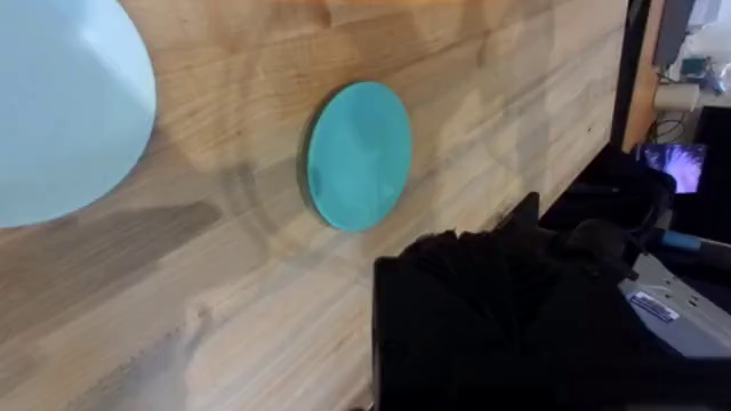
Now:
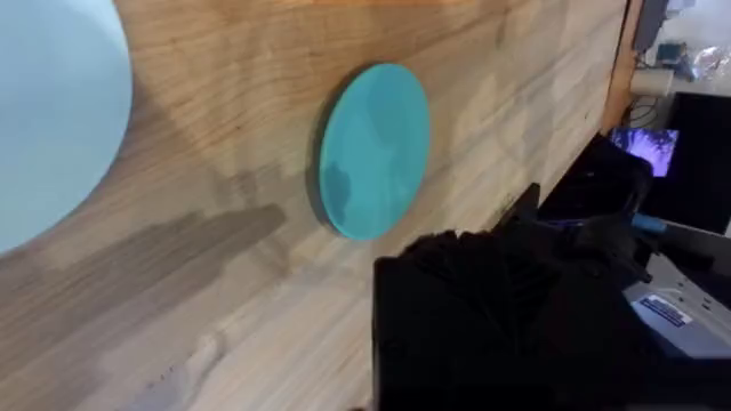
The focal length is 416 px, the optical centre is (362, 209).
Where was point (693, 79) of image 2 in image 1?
[721, 92]
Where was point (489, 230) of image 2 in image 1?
[489, 230]
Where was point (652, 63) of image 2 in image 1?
[676, 78]
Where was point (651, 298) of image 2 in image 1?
[639, 295]
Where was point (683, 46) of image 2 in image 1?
[708, 60]
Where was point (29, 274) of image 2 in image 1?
[81, 235]
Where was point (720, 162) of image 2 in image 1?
out of view
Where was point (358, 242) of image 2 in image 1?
[348, 234]
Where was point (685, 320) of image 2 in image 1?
[673, 316]
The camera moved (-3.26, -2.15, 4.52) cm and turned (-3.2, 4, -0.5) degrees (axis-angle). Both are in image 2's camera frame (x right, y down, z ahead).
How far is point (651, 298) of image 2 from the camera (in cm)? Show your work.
In image 1: (639, 295)
Lens distortion: small
Corrected for the turn = (639, 295) rotated by (3.2, -4, 0.5) degrees = (596, 270)
Parallax in x = 596 - 651 = -55 px
Pixels from centre = 596 - 362 = 234 px
Depth = (focal length * move right - pixels from centre * move ahead) / parallax = (416 * (-3.26) - 234 * 4.52) / (-55) = (-1356.16 - 1057.68) / (-55) = -2413.84 / (-55) = 43.9 cm
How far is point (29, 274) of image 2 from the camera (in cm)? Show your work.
In image 1: (81, 235)
Lens distortion: small
Corrected for the turn = (81, 235) rotated by (3.2, -4, 0.5) degrees = (37, 210)
Parallax in y = 210 - 274 = -64 px
Pixels from centre = 210 - 209 = 1 px
Depth = (focal length * move down - pixels from centre * move ahead) / parallax = (416 * (-2.15) - 1 * 4.52) / (-64) = (-894.4 - 4.52) / (-64) = -898.92 / (-64) = 14.0 cm
